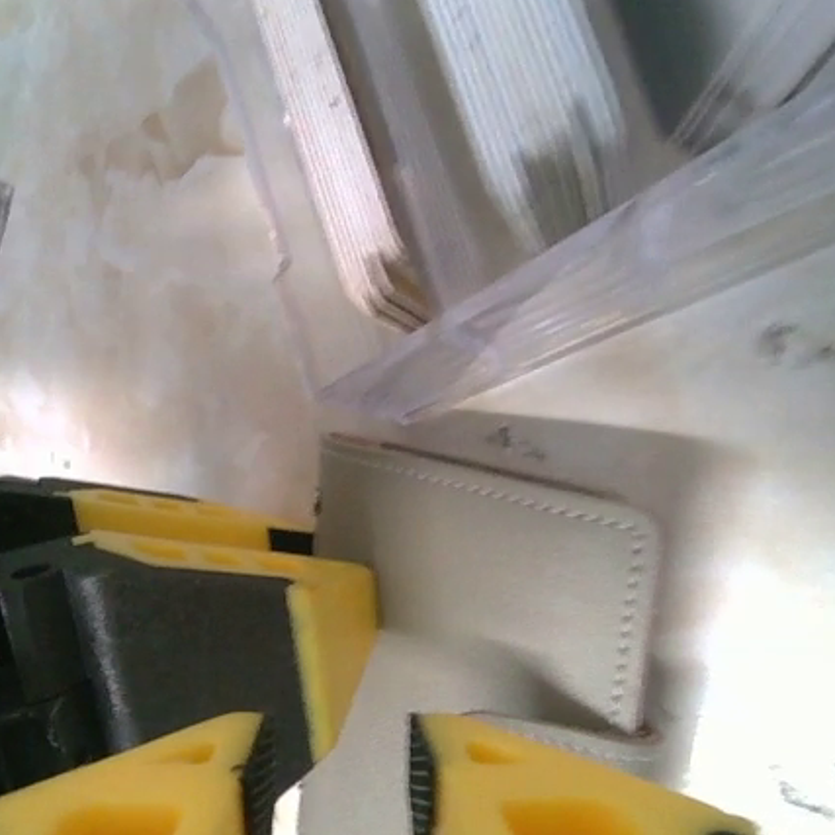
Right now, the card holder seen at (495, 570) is 67 millimetres from the gripper tips.
